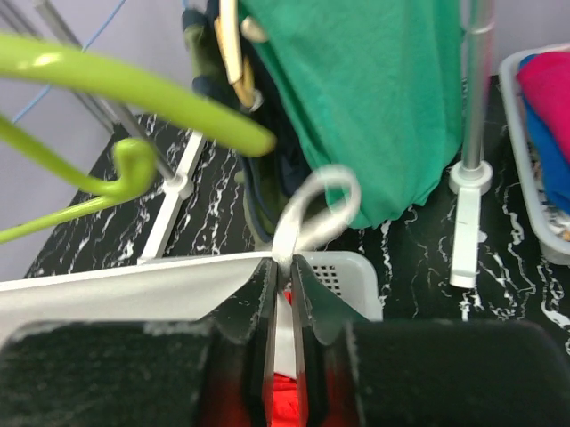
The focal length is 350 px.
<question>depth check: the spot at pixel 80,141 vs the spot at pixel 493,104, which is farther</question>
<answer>The spot at pixel 80,141.</answer>
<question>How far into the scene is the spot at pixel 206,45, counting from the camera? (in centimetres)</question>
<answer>28.3 centimetres.</answer>
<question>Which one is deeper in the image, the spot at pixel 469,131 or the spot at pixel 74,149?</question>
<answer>The spot at pixel 74,149.</answer>
